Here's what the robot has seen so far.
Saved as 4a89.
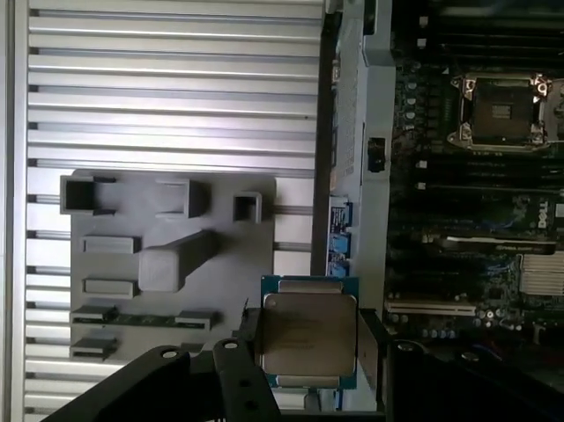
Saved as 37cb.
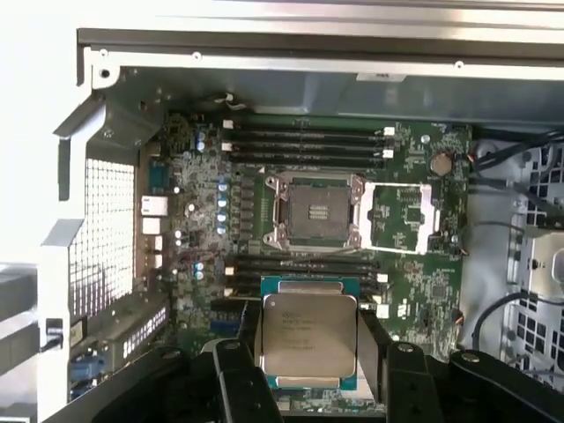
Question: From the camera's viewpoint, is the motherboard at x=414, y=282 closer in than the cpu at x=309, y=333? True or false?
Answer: false

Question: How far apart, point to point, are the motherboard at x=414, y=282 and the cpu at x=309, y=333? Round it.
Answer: approx. 9 inches

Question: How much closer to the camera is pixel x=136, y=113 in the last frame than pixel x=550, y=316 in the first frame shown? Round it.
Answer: 4 inches

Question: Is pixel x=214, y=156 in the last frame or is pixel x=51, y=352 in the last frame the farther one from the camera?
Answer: pixel x=214, y=156 in the last frame

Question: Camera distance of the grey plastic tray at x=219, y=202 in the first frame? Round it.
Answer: approx. 15 inches

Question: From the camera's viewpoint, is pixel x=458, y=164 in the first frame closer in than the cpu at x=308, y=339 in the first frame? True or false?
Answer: false

